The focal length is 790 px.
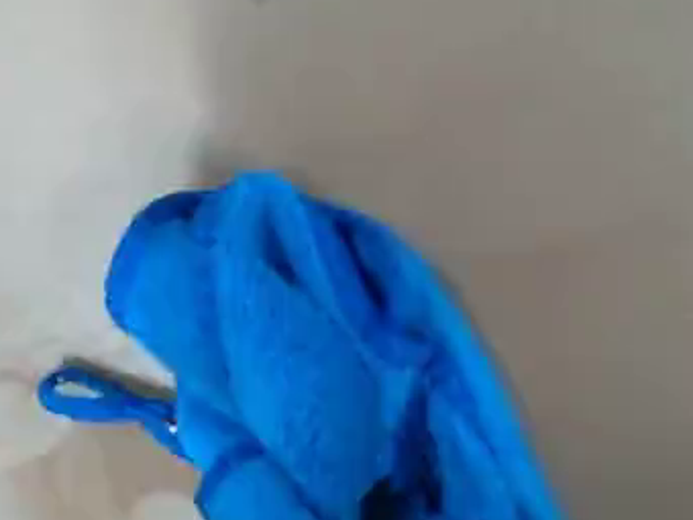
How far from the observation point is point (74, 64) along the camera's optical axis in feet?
0.483

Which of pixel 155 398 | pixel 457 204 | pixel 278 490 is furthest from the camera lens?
pixel 155 398

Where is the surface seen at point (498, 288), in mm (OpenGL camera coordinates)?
(29, -5, -148)

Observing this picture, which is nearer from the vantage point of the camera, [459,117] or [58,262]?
[459,117]

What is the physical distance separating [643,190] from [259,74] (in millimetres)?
71

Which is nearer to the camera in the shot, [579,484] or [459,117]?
[459,117]

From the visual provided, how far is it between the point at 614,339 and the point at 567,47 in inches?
2.16

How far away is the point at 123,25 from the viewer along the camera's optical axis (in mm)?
143

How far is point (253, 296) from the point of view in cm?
12.9

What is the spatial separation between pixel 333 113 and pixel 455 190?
26 millimetres

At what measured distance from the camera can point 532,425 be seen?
15.6cm

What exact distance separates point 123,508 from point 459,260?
9.7cm

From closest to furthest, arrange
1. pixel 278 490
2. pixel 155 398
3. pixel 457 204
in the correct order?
pixel 278 490 < pixel 457 204 < pixel 155 398

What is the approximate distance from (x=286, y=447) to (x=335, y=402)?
1.0 centimetres

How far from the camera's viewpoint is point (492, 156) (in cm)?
13.9

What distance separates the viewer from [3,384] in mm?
175

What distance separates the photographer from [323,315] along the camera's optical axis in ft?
0.429

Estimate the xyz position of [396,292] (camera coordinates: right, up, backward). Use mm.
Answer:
(9, -6, -140)

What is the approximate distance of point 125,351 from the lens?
16.7 centimetres

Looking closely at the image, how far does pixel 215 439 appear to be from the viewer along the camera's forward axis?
0.133 meters

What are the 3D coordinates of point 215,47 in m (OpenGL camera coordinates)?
(-0.023, 0.038, -0.142)

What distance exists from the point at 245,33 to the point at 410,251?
0.049 meters

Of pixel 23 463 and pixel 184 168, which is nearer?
pixel 184 168
